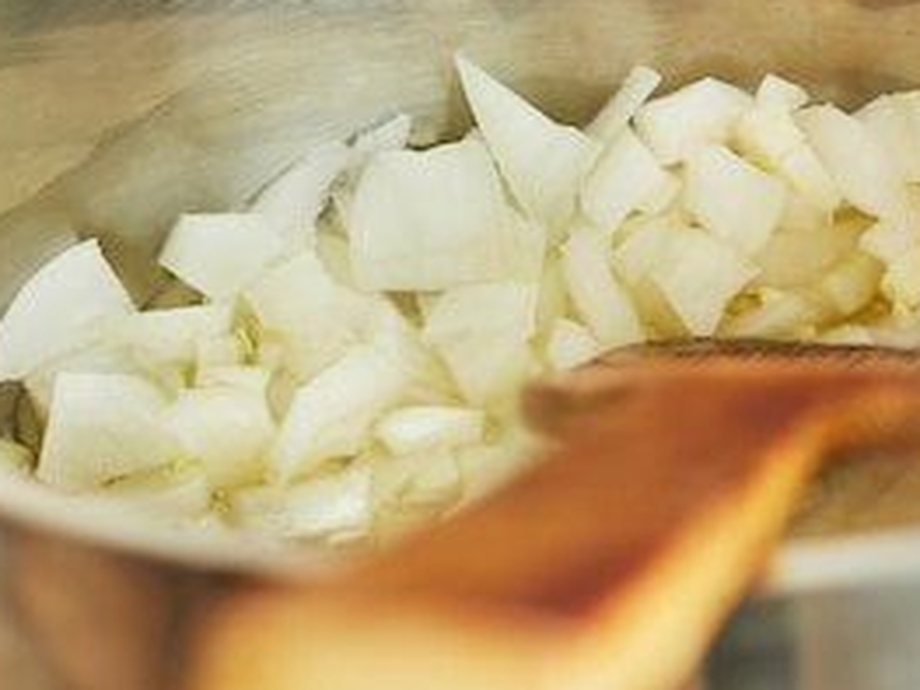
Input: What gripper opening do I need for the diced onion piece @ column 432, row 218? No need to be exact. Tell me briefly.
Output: Around 2 cm across.
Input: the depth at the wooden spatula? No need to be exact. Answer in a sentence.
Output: Its depth is about 41 cm.
